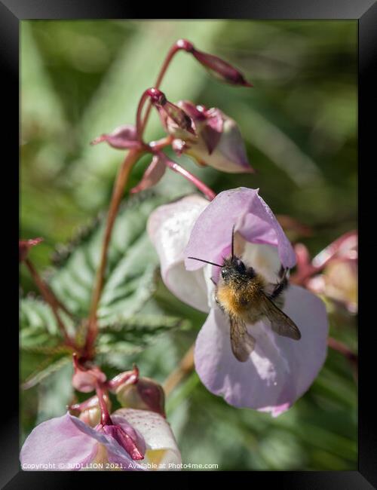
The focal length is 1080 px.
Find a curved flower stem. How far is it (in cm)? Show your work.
Pixel: (106, 241)
Endpoints: (88, 356), (132, 149)
Apparent span = √((132 - 88)² + (356 - 149)²) = 212 px
Real span ≈ 3.4 cm
Distance = focal length × real span / apparent span = 1080 × 3.4 / 212 = 17.3 cm
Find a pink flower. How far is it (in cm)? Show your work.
Pixel: (197, 287)
Endpoints: (193, 197), (288, 407)
Apparent span = √((288 - 193)² + (407 - 197)²) = 230 px
Real span ≈ 3.4 cm
Distance = focal length × real span / apparent span = 1080 × 3.4 / 230 = 16.0 cm
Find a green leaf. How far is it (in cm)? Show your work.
Pixel: (119, 265)
Endpoints: (78, 315), (160, 196)
Apparent span = √((160 - 78)² + (315 - 196)²) = 145 px
Real span ≈ 2.6 cm
Distance = focal length × real span / apparent span = 1080 × 2.6 / 145 = 19.4 cm
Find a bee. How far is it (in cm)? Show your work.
Pixel: (250, 302)
Endpoints: (232, 230), (279, 334)
Apparent span = √((279 - 232)² + (334 - 230)²) = 114 px
Real span ≈ 1.7 cm
Distance = focal length × real span / apparent span = 1080 × 1.7 / 114 = 16.1 cm
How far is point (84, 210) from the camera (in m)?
0.231
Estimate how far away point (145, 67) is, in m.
0.243
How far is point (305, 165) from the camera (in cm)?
25.4
